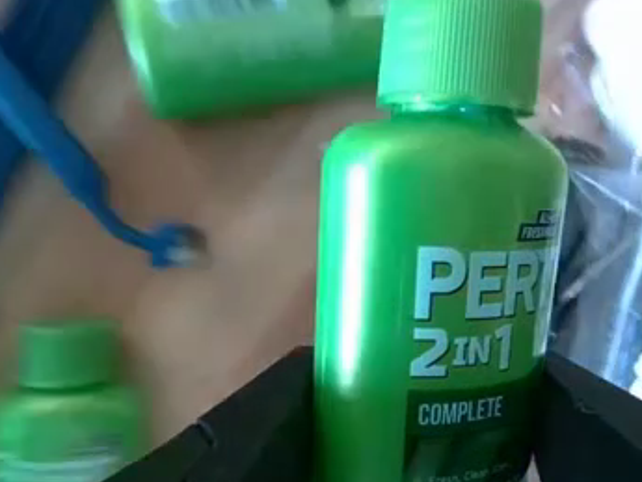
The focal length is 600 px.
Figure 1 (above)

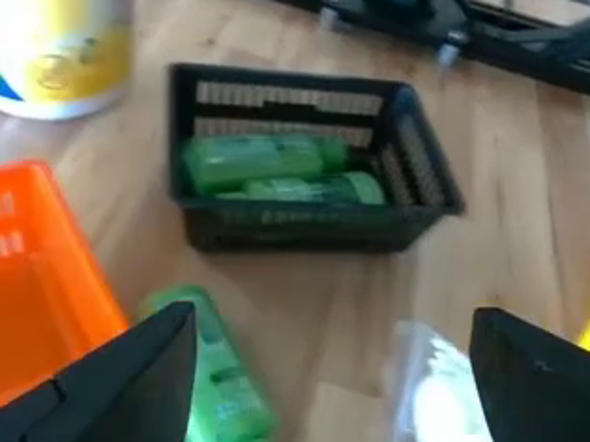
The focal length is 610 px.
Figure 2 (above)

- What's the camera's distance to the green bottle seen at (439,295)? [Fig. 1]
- 0.078 meters.
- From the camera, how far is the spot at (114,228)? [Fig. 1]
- 0.161 meters.
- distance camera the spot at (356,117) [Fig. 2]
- 0.401 meters.
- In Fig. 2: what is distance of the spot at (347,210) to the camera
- 0.319 meters.
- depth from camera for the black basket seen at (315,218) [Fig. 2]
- 0.324 meters.
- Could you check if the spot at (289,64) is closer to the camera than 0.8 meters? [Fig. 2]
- Yes.
